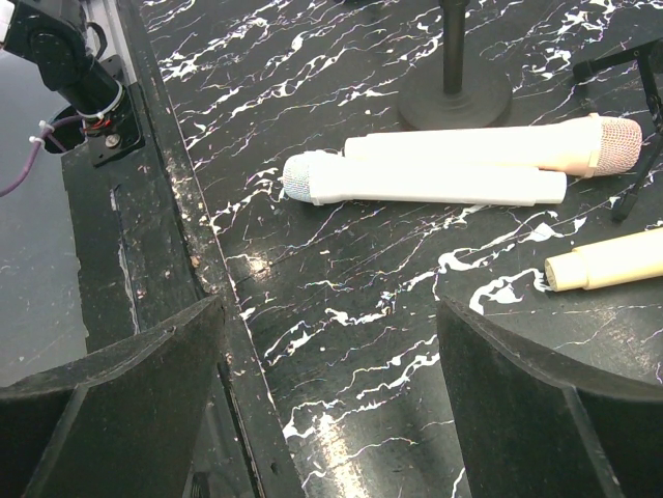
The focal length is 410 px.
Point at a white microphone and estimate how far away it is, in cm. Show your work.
Position in the image: (318, 176)
Edges: (283, 177), (566, 179)
Size in pixels = √((566 - 283)² + (179 - 177)²) = 283 px
Physical size ≈ 23.1 cm
Depth = focal length × physical size / size in pixels = 410 × 23.1 / 283 = 33.5 cm
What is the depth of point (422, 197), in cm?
34.5
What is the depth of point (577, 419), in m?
0.06
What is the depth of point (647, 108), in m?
0.35
